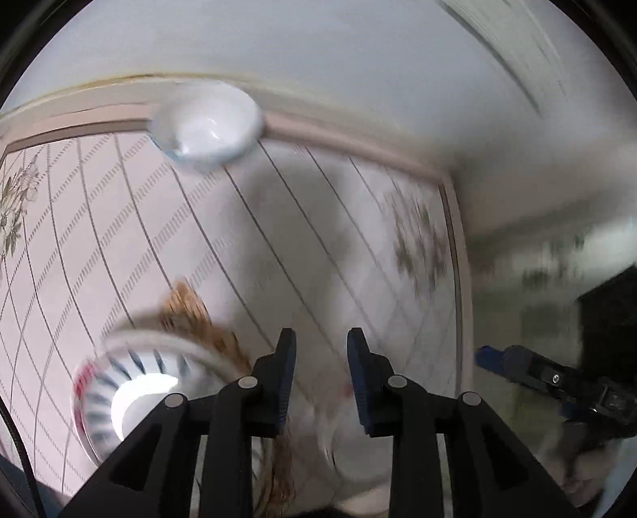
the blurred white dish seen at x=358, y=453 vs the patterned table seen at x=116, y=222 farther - The blurred white dish
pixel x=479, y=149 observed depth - 375 mm
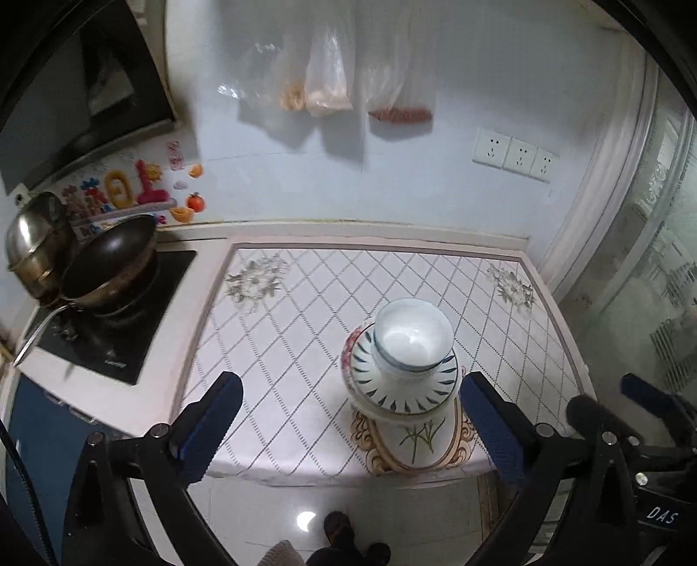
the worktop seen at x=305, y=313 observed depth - 525 mm
